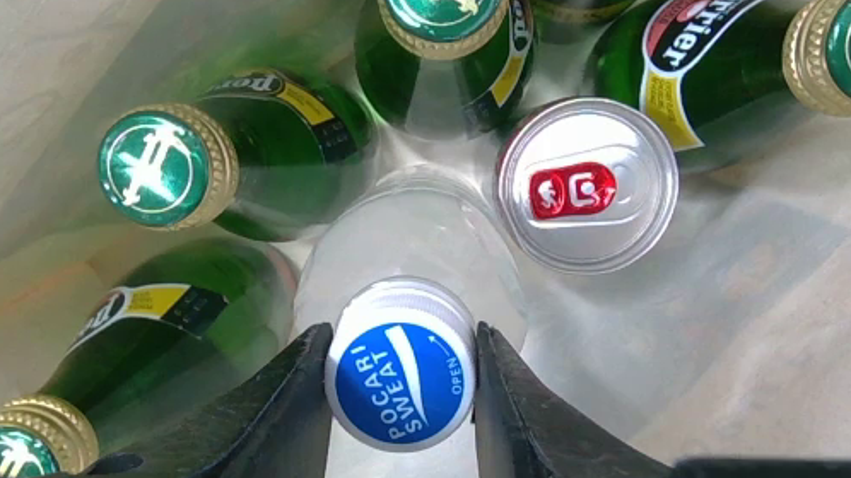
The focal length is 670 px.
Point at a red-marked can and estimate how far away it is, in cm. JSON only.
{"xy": [586, 193], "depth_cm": 19.4}
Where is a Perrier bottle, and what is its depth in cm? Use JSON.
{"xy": [727, 64], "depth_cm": 18.0}
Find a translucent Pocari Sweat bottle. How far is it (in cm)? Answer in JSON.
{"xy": [410, 268], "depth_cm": 15.5}
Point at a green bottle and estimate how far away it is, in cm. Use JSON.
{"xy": [199, 316], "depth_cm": 23.2}
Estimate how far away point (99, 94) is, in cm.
17.3
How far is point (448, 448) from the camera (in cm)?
23.7
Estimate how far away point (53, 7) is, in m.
0.126
